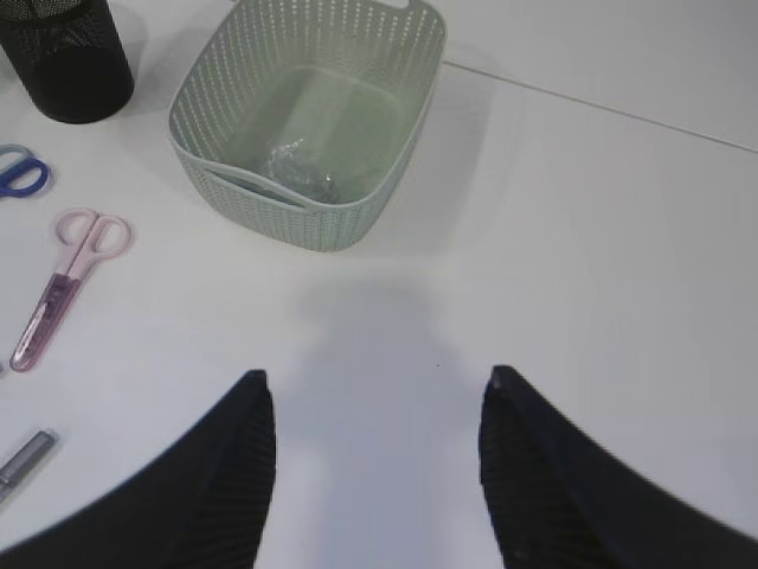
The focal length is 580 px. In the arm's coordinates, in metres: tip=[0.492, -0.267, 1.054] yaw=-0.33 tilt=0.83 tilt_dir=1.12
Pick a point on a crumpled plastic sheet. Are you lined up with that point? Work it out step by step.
Crumpled plastic sheet: pixel (302, 170)
Spot straight below the gripper: (313, 467)
Offset right in the image ~ -0.014 m
Offset up in the image ~ 0.226 m
Image right, in the arm's axes = (cos(yaw), sin(yaw)) = (cos(-0.33), sin(-0.33)) = (0.946, -0.324)
Image up, in the arm's axes = (-sin(yaw), cos(yaw)) = (0.324, 0.946)
Move = offset right * image right + offset up * image up = -0.014 * (0.946, -0.324) + 0.226 * (0.324, 0.946) = (0.060, 0.218) m
Goal = tip + move = (0.492, -0.267) + (0.060, 0.218) = (0.552, -0.049) m
Distance to move = sqrt(0.060**2 + 0.218**2) = 0.226 m
Lined up (within 0.02 m)? 0.226 >= 0.02, so no
